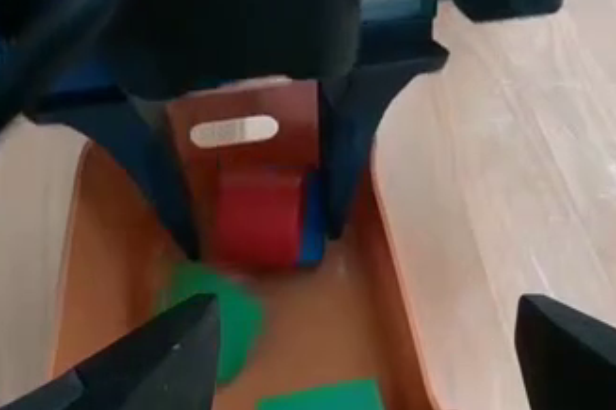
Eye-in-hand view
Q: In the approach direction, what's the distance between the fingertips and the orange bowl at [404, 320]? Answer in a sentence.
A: Measured along the approach axis, the fingertips are short of the orange bowl at [404, 320] by 6.8 cm.
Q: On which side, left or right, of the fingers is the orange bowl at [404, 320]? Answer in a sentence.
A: Relative to the gripper, the orange bowl at [404, 320] is on the right.
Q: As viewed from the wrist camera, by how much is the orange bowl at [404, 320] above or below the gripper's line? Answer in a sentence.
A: In the wrist camera image, the vertical offset of the orange bowl at [404, 320] from the gripper's pointing line is 4.2 cm down.
